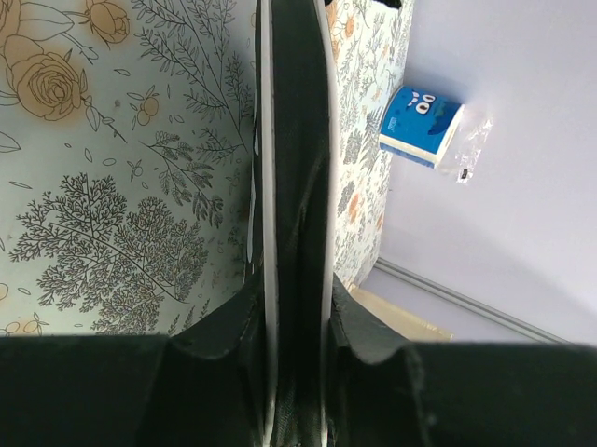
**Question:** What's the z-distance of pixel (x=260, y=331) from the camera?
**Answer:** Approximately 8.9 cm

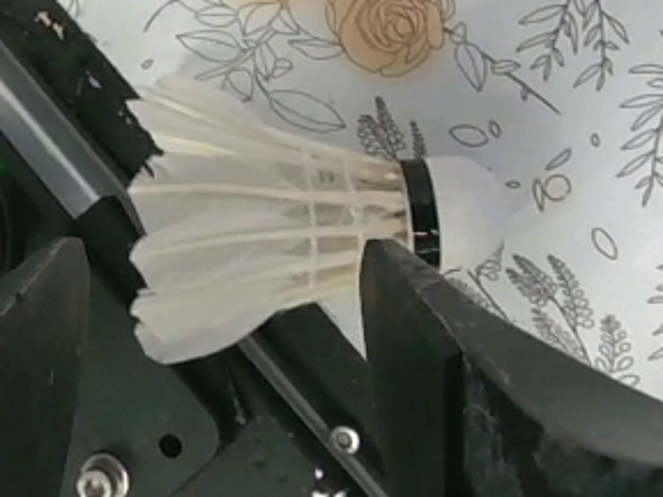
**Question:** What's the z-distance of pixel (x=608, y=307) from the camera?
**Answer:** Approximately 21.9 cm

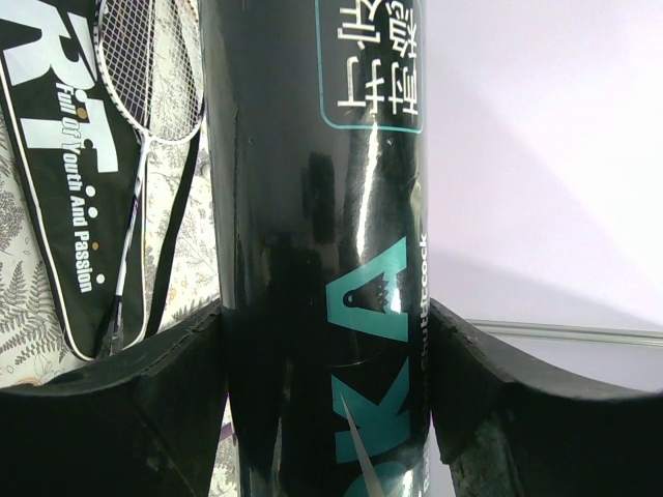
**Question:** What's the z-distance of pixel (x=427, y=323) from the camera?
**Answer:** Approximately 11.6 cm

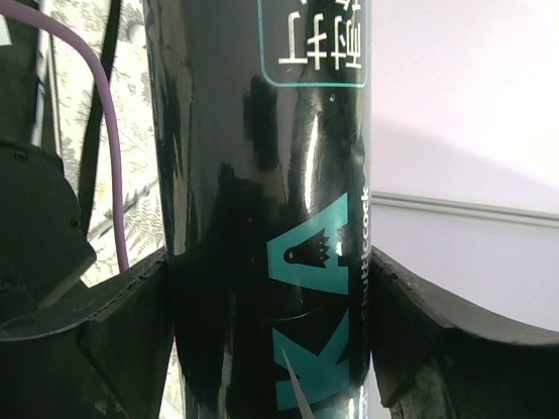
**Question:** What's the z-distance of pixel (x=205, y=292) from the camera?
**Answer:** Approximately 10.3 cm

